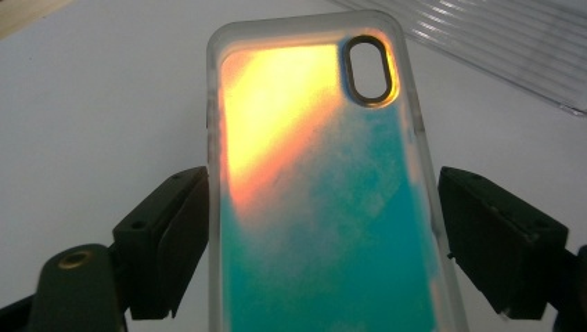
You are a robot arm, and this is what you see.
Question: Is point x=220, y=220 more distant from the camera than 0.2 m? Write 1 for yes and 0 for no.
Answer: 0

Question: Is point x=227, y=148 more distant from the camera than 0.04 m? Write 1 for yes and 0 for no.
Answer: 1

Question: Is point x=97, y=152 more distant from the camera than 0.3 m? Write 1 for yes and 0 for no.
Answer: 0

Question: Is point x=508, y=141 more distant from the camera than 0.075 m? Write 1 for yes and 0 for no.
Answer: 1

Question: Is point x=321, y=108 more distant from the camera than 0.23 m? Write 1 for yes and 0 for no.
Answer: 0

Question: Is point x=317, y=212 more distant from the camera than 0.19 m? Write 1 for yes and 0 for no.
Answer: 0

